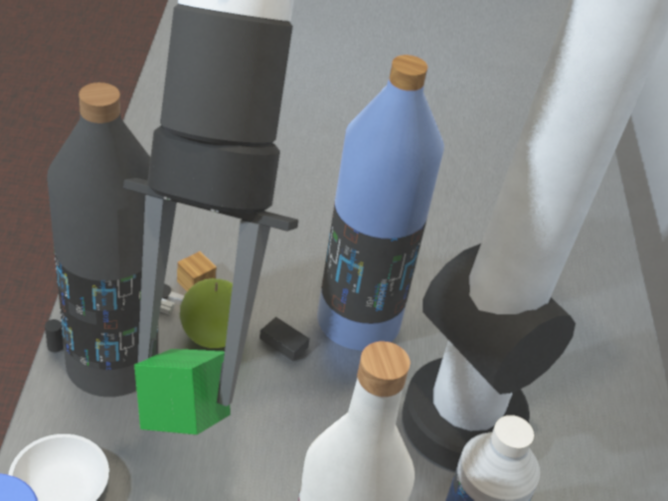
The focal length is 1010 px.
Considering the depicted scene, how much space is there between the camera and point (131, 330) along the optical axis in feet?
2.918

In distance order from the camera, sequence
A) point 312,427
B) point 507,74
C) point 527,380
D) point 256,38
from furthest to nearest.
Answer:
point 507,74, point 312,427, point 527,380, point 256,38

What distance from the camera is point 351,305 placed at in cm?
98.1

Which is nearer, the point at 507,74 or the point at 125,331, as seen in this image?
the point at 125,331

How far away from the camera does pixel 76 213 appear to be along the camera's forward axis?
78.8 centimetres

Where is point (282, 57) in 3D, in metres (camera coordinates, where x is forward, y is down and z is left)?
(0.601, -0.115, 0.030)

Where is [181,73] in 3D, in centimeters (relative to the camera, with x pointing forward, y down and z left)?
(59.0, -10.4, 8.9)

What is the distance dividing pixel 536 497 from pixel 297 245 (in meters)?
0.379

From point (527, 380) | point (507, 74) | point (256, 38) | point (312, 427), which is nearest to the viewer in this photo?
point (256, 38)

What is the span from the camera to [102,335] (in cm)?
88.2

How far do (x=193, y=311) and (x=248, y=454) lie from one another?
14.6 centimetres

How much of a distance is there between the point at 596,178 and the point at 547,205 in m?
0.040

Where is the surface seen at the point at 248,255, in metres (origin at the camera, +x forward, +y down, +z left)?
(0.622, 0.003, 0.053)

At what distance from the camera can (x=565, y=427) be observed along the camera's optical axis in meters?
0.981

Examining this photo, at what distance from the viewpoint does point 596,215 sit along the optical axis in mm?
1223

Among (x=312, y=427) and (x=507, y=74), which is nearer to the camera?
(x=312, y=427)

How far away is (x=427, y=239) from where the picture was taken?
1.155 metres

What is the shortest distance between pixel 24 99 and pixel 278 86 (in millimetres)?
1801

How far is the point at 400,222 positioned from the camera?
2.967 ft

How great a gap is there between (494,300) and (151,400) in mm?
301

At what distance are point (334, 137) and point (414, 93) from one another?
0.434 meters

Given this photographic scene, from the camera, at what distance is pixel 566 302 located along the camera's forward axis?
43.57 inches
